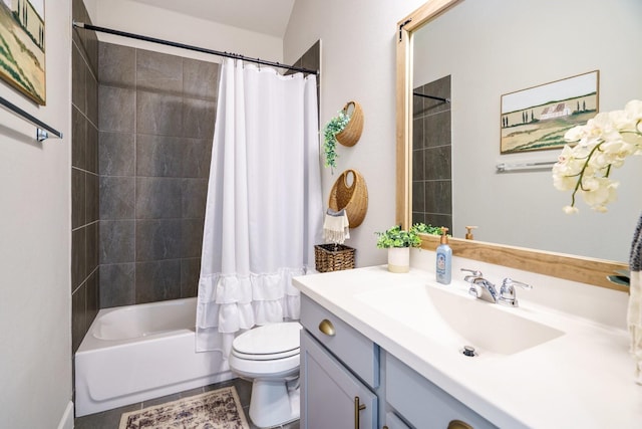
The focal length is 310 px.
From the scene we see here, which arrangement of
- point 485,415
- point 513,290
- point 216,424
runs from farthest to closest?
point 216,424 → point 513,290 → point 485,415

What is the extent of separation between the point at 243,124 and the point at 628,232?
175 cm

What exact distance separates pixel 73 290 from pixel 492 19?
89.0 inches

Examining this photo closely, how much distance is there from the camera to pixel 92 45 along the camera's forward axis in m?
2.12

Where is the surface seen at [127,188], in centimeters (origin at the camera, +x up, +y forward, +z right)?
(20, 238, -150)

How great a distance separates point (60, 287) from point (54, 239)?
239 millimetres

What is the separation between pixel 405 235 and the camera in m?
1.32

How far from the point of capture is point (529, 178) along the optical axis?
3.17 ft

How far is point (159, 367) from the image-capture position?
1865mm

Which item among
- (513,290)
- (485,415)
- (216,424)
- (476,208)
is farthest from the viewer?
(216,424)

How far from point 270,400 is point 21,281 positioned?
1.21 meters

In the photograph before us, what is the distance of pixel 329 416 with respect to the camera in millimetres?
1000

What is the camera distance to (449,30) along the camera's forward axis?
1.22 meters

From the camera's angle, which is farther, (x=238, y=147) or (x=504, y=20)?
(x=238, y=147)

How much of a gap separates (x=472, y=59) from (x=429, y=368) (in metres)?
1.09

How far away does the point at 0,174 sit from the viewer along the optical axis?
889mm

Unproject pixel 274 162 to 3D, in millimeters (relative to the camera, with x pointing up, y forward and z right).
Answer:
(332, 1958, -297)

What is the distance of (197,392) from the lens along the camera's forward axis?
6.34 feet

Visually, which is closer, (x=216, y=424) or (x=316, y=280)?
(x=316, y=280)

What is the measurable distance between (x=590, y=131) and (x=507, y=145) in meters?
0.38

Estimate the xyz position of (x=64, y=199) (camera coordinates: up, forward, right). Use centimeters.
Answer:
(7, 150, -125)

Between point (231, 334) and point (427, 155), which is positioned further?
point (231, 334)

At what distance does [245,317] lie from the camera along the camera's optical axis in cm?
188
